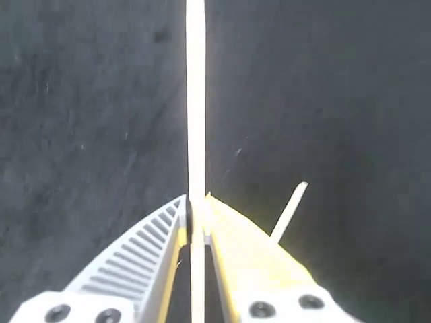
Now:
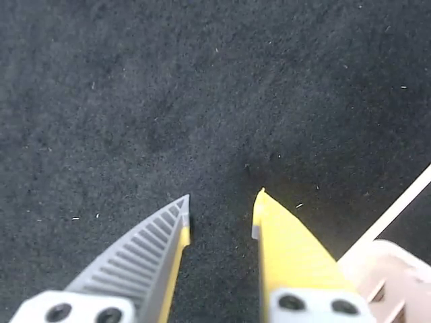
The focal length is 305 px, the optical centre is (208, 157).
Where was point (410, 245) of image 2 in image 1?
hidden
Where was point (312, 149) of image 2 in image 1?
hidden
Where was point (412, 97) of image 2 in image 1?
[254, 157]
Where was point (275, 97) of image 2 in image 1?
[144, 174]
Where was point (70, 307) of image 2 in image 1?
on the gripper
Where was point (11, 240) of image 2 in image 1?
out of view
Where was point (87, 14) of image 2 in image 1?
out of view
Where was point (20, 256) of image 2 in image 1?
out of view
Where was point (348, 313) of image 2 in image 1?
on the gripper
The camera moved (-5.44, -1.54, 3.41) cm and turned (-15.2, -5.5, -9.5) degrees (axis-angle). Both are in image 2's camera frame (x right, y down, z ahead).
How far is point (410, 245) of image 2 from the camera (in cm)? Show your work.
Match in image 1: hidden, so can't triangulate
Depth by eye ≈ 18.5 cm
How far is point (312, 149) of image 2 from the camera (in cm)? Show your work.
Match in image 1: hidden, so can't triangulate
Depth by eye ≈ 16.8 cm
